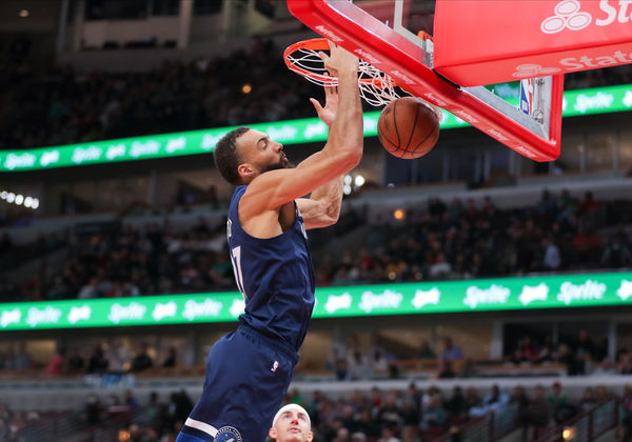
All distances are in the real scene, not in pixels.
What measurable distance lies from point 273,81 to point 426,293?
9.35 metres

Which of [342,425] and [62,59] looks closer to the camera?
[342,425]

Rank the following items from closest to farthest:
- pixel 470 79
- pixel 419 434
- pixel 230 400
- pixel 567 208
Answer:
pixel 230 400
pixel 470 79
pixel 419 434
pixel 567 208

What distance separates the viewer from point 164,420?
693 inches

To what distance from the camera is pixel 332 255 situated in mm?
21078

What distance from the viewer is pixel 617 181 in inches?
808

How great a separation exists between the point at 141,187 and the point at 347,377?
1249 cm

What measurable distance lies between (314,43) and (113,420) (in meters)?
14.5

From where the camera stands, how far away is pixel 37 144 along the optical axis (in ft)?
86.7

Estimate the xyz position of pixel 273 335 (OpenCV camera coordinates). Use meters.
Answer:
(-0.17, 0.46, 3.66)

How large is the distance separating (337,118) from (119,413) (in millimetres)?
16339

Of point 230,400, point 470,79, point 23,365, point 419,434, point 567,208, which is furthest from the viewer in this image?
point 23,365

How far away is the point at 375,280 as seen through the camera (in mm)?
19375

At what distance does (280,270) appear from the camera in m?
3.68

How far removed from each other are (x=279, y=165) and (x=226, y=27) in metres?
25.8

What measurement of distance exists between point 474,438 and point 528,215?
6871mm

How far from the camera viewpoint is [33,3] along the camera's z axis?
30.8 m

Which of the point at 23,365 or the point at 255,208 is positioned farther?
the point at 23,365

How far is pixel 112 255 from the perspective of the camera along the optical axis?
76.5ft

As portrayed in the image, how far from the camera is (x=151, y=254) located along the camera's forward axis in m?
23.0

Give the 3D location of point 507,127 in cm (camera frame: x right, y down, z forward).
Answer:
(102, -50, 492)

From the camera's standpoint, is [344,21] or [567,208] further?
[567,208]

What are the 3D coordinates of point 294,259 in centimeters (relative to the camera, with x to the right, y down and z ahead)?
(-9, 15, 370)
